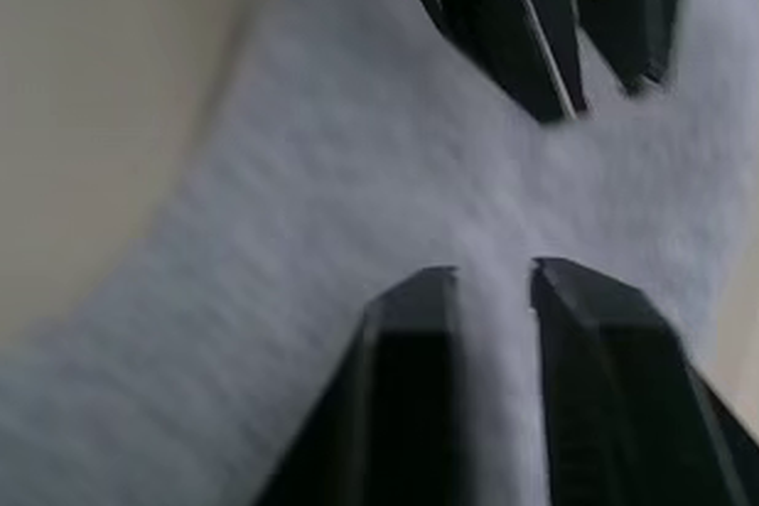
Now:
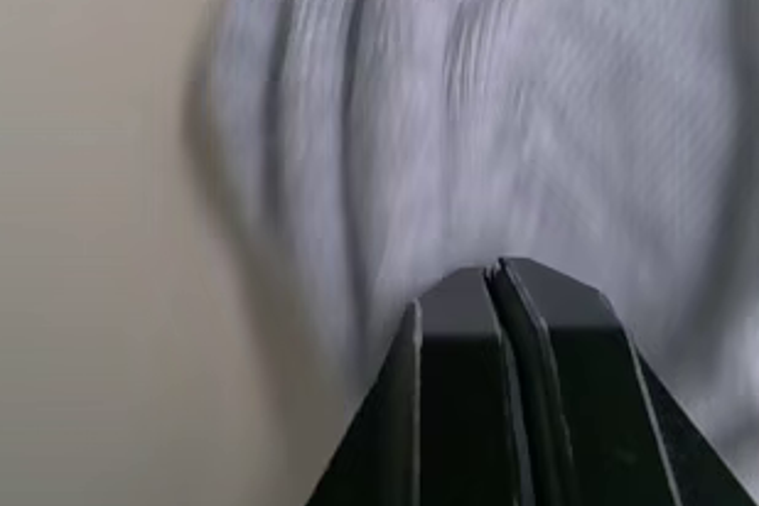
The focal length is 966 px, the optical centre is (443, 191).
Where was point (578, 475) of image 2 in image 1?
on the gripper
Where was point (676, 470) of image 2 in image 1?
on the gripper
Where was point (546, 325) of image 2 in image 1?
on the gripper
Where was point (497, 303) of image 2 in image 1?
on the gripper
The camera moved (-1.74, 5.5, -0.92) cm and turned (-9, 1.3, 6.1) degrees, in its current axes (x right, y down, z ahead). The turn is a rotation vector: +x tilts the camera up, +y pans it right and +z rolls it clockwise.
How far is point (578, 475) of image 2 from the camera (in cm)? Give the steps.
Match in image 1: it moves with the camera, so can't triangulate
Estimated depth ≈ 6.4 cm
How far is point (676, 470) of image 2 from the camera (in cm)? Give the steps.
Match in image 1: it moves with the camera, so can't triangulate
Estimated depth ≈ 6.6 cm
